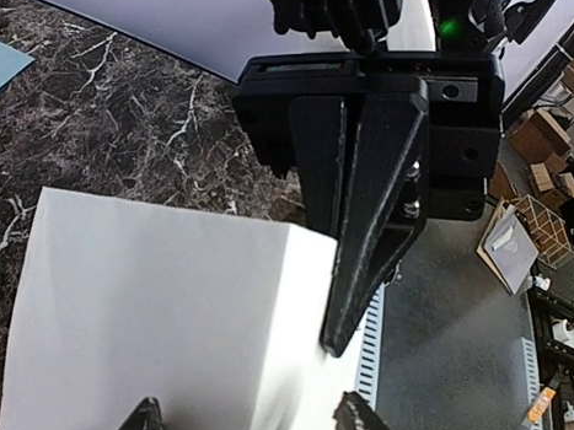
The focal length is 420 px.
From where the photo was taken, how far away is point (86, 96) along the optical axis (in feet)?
1.741

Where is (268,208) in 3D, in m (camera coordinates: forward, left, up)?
(0.568, 0.025, 0.009)

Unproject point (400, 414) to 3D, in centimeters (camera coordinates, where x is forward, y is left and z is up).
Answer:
(47.2, -14.4, -24.6)

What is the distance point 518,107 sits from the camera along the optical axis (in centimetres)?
69.3

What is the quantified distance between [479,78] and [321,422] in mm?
126

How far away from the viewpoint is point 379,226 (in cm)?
12.2

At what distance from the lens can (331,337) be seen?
0.375 feet

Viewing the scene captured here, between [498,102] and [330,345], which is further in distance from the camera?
[498,102]

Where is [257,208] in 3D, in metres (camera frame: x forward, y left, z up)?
(0.559, 0.039, 0.009)

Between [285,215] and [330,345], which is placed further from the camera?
[285,215]

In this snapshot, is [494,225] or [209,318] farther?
[494,225]

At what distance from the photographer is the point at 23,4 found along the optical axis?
22.76 inches

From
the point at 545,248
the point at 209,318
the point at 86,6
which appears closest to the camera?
the point at 209,318

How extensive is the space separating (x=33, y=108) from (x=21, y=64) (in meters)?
0.098

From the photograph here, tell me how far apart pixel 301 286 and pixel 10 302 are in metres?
0.367

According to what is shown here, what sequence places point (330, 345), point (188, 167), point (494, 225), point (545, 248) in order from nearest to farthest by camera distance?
point (330, 345) → point (188, 167) → point (494, 225) → point (545, 248)

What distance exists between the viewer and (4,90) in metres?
0.467

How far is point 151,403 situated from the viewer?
8.5cm

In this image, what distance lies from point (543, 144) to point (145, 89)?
364.1 centimetres

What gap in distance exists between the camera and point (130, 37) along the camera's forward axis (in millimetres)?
656

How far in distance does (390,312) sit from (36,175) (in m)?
0.486

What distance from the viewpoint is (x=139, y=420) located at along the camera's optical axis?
77 mm

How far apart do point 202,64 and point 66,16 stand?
265 mm
